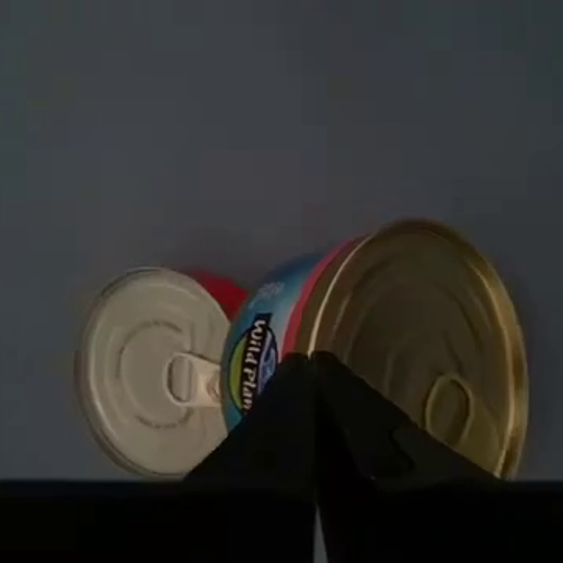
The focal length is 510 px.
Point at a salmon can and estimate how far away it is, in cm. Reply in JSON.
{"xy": [393, 299], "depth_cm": 12.3}
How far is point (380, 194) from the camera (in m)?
0.189
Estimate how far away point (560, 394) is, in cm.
16.2
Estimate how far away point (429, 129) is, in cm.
18.1
